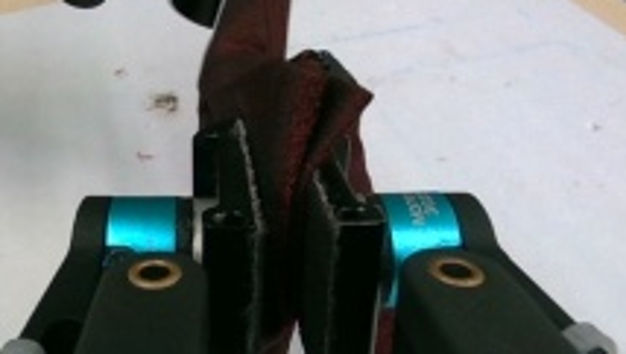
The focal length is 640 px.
<question>Is the distance from the camera to pixel [323, 130] greater than the distance to pixel [150, 317]?</question>
<answer>yes</answer>
<question>depth of pixel [141, 68]
(Unit: cm) Number only.</question>
<answer>44.2</answer>
<question>When you look at this photo, can you tell me which of the two, pixel [165, 24] or pixel [510, 133], is positioned farther away from the camera that took it?</question>
<answer>pixel [165, 24]</answer>
<question>What's the distance from my viewpoint to pixel [197, 27] in cm? Number only.</question>
<answer>49.0</answer>
<question>What depth would a depth sensor at the camera report for pixel [182, 264] in cm? Number only.</question>
<answer>7.2</answer>
<question>What's the length of the vector from pixel [510, 133] to pixel [141, 68] in cm? Number only.</question>
<answer>24.6</answer>
